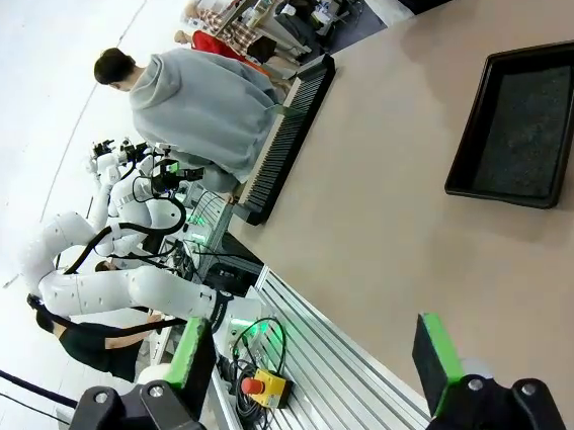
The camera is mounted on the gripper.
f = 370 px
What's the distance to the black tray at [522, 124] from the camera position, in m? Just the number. 0.317
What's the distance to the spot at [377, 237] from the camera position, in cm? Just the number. 49.1
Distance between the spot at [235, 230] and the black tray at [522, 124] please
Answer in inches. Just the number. 35.0
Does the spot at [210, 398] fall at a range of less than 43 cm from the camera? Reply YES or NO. NO
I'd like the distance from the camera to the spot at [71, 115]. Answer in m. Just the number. 4.306
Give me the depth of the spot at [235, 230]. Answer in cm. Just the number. 109.8
